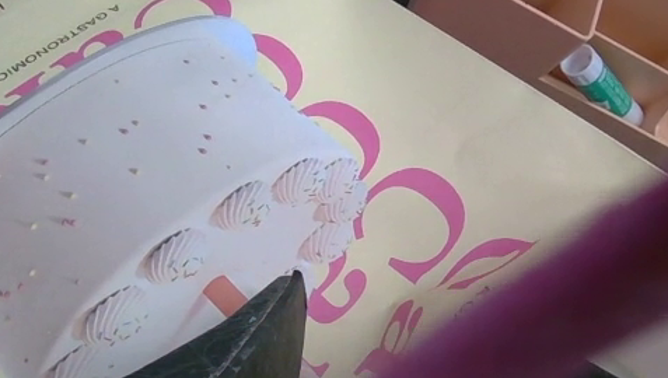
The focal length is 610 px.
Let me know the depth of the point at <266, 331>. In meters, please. Approximately 0.112 m.
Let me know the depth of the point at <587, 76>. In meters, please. Approximately 0.319 m.
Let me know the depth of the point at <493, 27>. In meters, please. Approximately 0.314 m.
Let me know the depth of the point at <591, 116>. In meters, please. Approximately 0.350 m.
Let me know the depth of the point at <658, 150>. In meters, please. Approximately 0.354 m.
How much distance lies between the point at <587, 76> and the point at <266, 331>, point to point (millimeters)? 270 mm or so.
